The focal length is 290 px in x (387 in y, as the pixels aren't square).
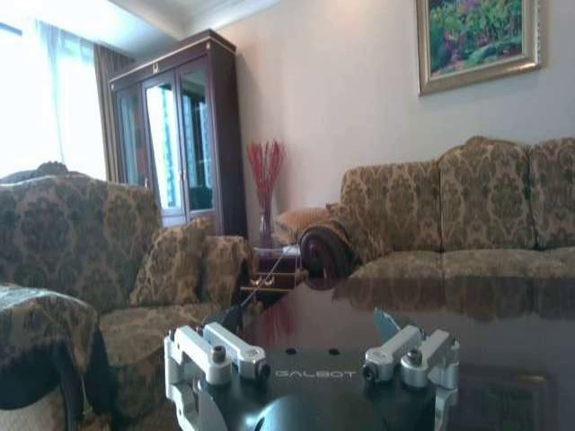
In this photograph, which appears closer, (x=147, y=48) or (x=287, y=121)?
(x=287, y=121)

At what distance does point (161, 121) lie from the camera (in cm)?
318.0

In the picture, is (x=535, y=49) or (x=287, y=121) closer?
(x=535, y=49)

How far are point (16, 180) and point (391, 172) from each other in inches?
89.47

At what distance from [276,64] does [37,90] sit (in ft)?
8.056

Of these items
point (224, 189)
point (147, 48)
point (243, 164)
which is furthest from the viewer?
point (147, 48)

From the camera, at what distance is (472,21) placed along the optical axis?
2208 mm

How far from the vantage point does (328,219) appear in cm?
200.0

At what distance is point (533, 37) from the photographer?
2.056 m

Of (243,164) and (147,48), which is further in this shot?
(147,48)

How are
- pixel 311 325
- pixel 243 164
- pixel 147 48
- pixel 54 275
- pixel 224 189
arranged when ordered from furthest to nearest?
pixel 147 48 → pixel 243 164 → pixel 224 189 → pixel 54 275 → pixel 311 325

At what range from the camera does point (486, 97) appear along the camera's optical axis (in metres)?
2.208

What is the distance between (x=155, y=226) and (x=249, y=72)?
180.0cm

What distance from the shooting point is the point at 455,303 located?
0.952m

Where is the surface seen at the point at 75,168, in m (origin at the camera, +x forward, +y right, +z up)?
(3.160, -2.322, 0.392)

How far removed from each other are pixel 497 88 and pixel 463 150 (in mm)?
478

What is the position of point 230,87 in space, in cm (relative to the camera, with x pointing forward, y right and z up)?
(305.0, -62.1, 101.1)

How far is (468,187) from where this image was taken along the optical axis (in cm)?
202.2

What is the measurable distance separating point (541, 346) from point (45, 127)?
400.7 centimetres

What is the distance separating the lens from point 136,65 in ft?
10.538

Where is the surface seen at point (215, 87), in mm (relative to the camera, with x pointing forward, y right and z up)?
(2844, -728, 943)

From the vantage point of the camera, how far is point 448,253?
1965 mm

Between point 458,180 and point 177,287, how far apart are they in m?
1.915
